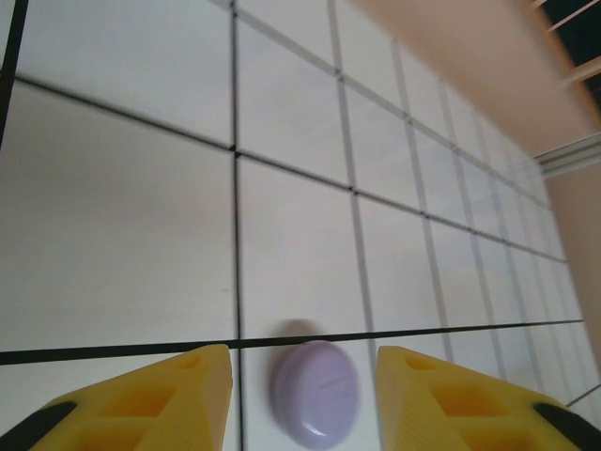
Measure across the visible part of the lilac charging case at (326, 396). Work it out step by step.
True span ≈ 4.8 cm
Edge pixels: (269, 396), (360, 396)
Apparent span = 360 − 269 = 91 px
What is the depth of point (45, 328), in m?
0.125
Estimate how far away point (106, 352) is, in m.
0.136
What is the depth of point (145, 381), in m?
0.073
